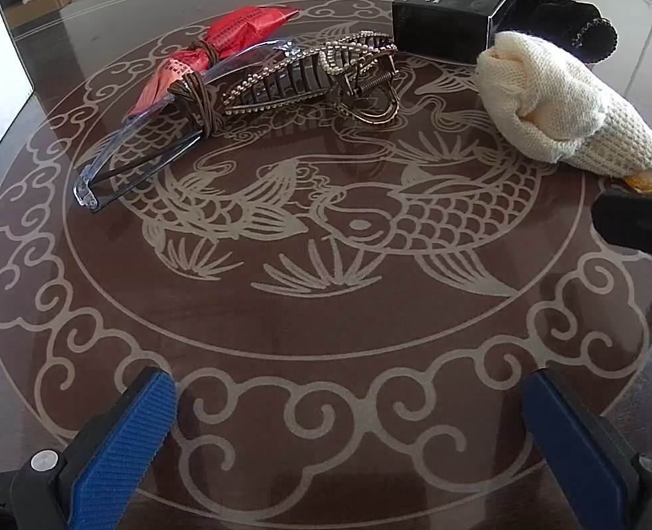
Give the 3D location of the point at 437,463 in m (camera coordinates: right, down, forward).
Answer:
(0.029, 0.054, 0.100)

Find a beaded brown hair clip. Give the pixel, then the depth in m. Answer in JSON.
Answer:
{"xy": [303, 80], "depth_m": 0.170}

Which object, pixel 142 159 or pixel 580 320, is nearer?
pixel 580 320

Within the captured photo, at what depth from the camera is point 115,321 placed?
128 mm

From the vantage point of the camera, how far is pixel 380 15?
0.25 m

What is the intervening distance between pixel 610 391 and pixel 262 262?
124mm

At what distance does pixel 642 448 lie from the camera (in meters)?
0.09

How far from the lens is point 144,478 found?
0.326ft

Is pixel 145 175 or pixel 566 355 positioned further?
pixel 145 175

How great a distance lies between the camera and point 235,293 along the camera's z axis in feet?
0.43

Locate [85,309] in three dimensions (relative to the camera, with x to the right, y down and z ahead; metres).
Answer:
(-0.087, 0.016, 0.131)

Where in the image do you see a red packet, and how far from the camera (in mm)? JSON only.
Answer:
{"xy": [229, 39], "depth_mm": 194}

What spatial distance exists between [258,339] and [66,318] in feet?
0.25

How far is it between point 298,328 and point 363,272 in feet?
0.09

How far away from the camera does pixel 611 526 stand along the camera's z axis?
52 mm

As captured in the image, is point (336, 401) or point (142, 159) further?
point (142, 159)

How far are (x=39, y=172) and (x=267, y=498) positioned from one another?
0.19m

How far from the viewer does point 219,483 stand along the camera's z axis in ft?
0.33

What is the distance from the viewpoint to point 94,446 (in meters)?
0.07
